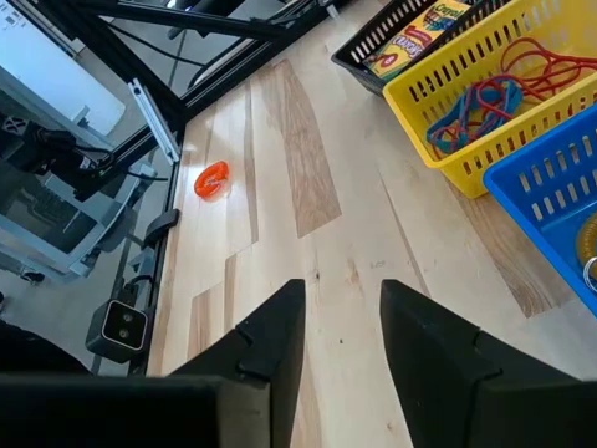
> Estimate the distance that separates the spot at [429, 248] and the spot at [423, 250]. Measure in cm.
0.5 centimeters
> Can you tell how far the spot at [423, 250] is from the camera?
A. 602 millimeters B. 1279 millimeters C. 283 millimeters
C
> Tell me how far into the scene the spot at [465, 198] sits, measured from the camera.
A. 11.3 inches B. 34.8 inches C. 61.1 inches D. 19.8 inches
A
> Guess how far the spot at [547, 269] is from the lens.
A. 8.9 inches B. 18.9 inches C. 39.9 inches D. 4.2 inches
A
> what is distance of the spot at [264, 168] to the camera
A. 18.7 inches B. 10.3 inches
A
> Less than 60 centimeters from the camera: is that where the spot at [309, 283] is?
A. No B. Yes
B
